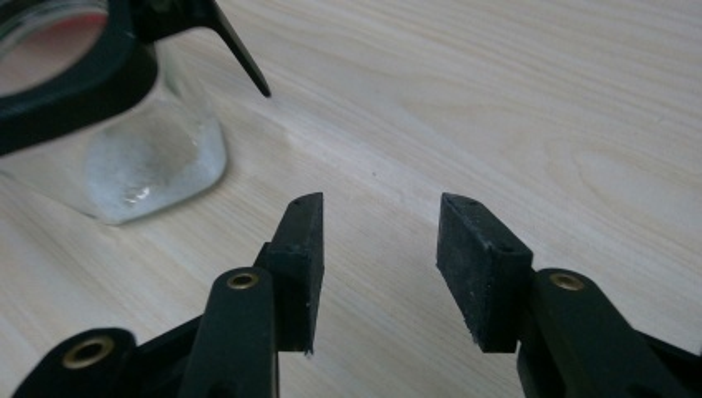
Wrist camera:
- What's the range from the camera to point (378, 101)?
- 19.9 cm
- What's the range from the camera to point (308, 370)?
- 14.5 cm
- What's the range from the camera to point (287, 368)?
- 14.6 cm
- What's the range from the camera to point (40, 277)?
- 17.3 cm
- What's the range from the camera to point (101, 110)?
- 11.4 cm
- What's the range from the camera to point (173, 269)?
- 16.9 cm
